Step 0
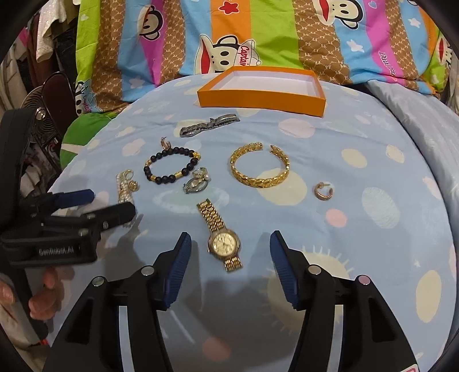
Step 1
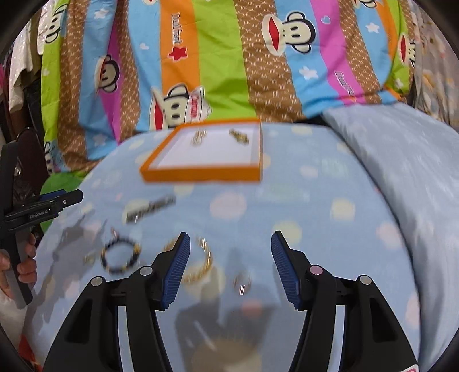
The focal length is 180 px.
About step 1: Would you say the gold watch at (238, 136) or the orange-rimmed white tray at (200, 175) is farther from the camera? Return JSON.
{"estimate": "gold watch"}
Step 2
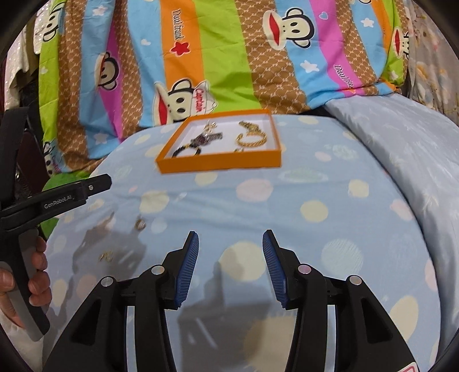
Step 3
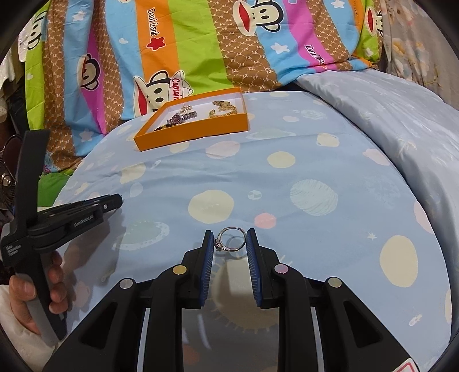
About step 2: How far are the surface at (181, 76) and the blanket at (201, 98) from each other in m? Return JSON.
{"estimate_m": 0.107}
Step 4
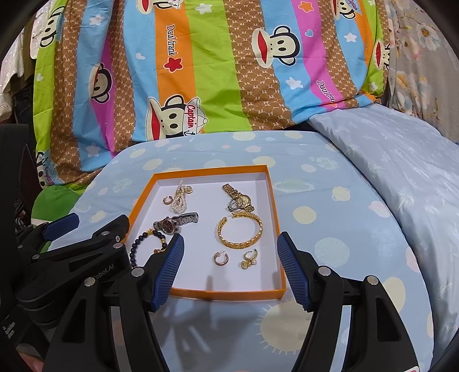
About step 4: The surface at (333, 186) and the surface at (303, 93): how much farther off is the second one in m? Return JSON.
{"estimate_m": 0.235}
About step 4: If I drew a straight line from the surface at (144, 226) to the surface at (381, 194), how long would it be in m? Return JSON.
{"estimate_m": 0.415}
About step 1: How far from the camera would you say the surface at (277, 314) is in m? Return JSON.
{"estimate_m": 0.129}
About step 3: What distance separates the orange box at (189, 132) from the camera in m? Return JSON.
{"estimate_m": 0.277}
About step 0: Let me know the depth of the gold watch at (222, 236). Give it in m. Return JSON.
{"estimate_m": 0.127}
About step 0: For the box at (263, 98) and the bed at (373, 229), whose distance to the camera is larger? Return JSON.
{"estimate": "box"}
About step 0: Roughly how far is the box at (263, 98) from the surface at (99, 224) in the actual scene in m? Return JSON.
{"estimate_m": 0.258}
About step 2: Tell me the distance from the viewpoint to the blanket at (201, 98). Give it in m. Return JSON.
{"estimate_m": 0.507}
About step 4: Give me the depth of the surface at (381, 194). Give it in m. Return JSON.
{"estimate_m": 0.239}
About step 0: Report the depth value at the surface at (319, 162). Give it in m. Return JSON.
{"estimate_m": 0.170}
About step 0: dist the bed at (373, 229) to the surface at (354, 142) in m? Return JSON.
{"estimate_m": 0.127}
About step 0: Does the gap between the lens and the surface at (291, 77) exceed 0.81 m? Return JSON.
{"estimate": false}
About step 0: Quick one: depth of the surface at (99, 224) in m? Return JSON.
{"estimate_m": 0.099}
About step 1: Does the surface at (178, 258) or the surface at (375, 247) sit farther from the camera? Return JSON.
{"estimate": "surface at (375, 247)"}
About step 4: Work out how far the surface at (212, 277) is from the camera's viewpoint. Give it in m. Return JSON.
{"estimate_m": 0.187}
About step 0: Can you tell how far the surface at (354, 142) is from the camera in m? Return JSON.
{"estimate_m": 0.185}
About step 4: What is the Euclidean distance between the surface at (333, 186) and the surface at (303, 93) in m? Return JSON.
{"estimate_m": 0.415}
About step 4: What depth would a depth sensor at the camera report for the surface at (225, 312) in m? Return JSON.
{"estimate_m": 0.154}
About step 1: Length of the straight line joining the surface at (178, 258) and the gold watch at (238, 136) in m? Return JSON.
{"estimate_m": 0.329}
